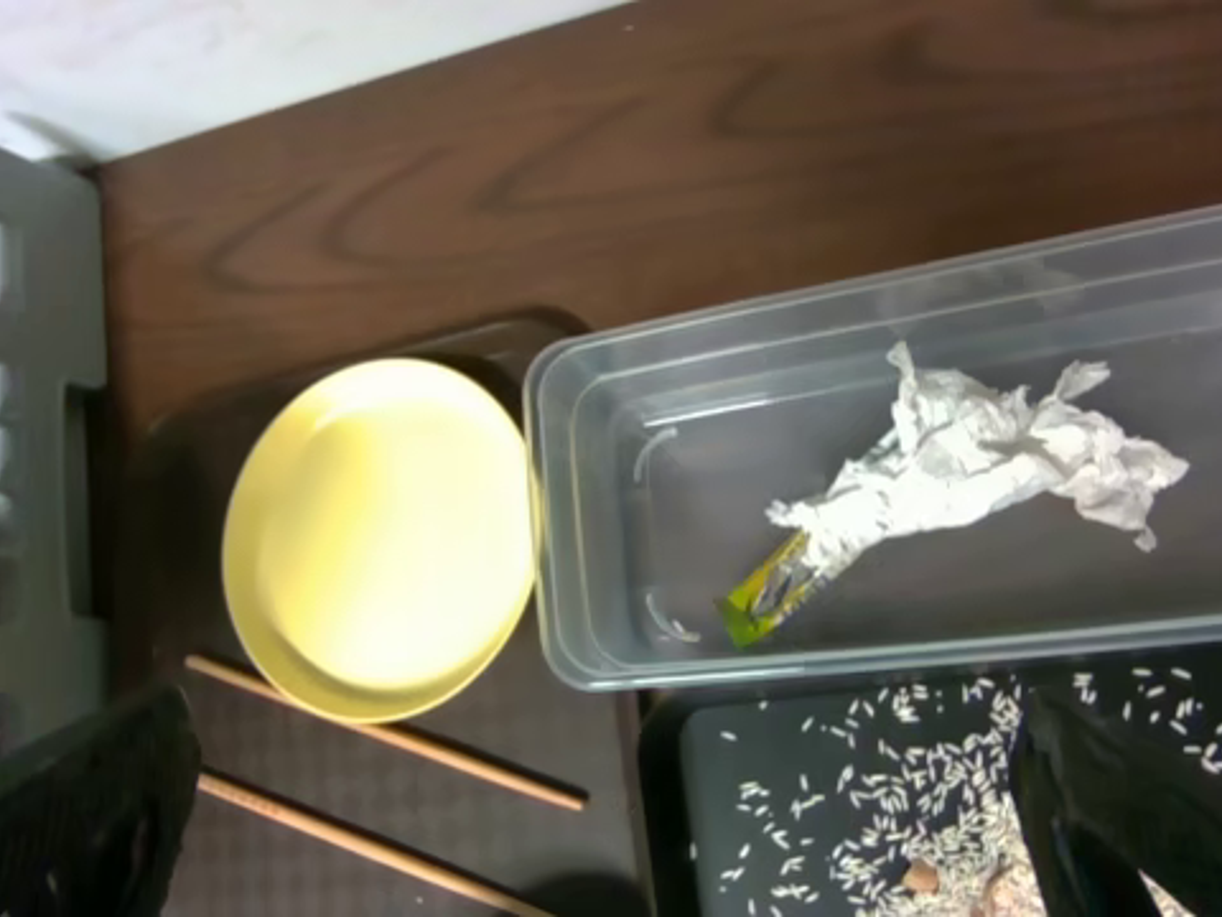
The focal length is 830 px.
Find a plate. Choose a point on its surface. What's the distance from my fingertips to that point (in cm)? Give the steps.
Where the fingertips would meet: at (591, 758), depth ≈ 9.5 cm
Plate: at (378, 533), depth ≈ 44.2 cm
Ahead = object depth − fingertip depth = 44.2 − 9.5 = 34.7 cm
Right of the fingertips ≈ -11.5 cm
Down from the fingertips ≈ 0.7 cm
Straight-line distance = √(ahead² + right² + down²) = √(34.7² + (-11.5)² + 0.7²) = 36.6 cm
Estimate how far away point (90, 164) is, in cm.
58.1
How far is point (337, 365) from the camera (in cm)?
47.6
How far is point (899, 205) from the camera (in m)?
0.40
